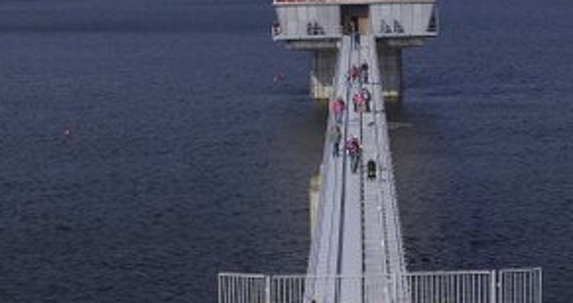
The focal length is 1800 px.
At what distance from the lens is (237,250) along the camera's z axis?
249ft

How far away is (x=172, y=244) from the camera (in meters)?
77.2

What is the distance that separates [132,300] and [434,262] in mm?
12980

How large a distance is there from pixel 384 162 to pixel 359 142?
6890 mm

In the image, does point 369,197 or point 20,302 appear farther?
point 20,302

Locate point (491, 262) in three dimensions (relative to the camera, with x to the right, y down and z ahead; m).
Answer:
(8.36, 4.55, 73.11)

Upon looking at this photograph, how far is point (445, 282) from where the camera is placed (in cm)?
6813

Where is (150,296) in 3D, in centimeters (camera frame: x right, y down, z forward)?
(-509, 544, 6796)

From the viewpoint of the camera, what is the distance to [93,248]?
77022 millimetres

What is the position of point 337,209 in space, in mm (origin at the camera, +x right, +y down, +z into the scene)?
(1598, 1816, 56194)

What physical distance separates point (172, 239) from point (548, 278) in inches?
712

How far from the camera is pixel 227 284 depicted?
70523 mm

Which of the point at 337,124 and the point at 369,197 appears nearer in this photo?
the point at 369,197

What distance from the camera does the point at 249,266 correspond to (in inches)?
2863

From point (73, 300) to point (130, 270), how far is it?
480 cm

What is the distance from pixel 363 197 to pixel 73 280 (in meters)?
17.5

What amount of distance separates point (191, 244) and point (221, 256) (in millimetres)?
3012

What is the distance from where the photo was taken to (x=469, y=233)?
79.3 metres

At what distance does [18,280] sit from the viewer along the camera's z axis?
71.7 meters

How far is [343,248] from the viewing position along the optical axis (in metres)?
50.0
